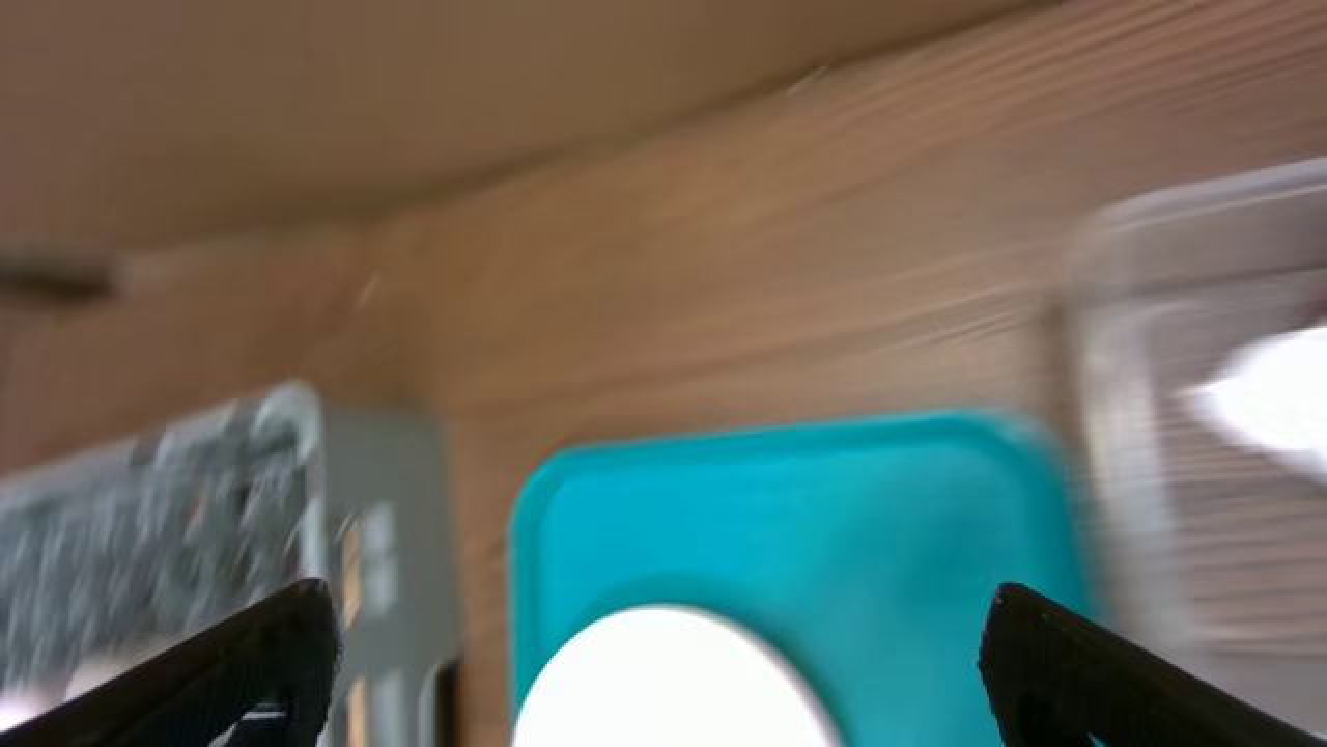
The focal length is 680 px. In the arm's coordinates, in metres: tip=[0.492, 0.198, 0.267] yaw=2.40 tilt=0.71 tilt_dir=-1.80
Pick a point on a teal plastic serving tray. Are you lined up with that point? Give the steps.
Teal plastic serving tray: pixel (840, 532)
Where the gripper would land if it went straight down: (866, 529)
Offset right in the image: about -0.013 m
Offset up in the image: about -0.001 m
Image right, in the arm's axes = (cos(yaw), sin(yaw)) = (cos(2.40), sin(2.40)) = (-0.737, 0.675)
Image up, in the arm's axes = (-sin(yaw), cos(yaw)) = (-0.675, -0.737)
Move = offset right * image right + offset up * image up = -0.013 * (-0.737, 0.675) + (-0.001) * (-0.675, -0.737) = (0.010, -0.008) m
Target = tip + move = (0.492, 0.198) + (0.010, -0.008) = (0.502, 0.190) m
Distance to move = sqrt(0.010^2 + (-0.008)^2) = 0.013 m
Lined up (within 0.02 m)? 0.013 < 0.02, so yes
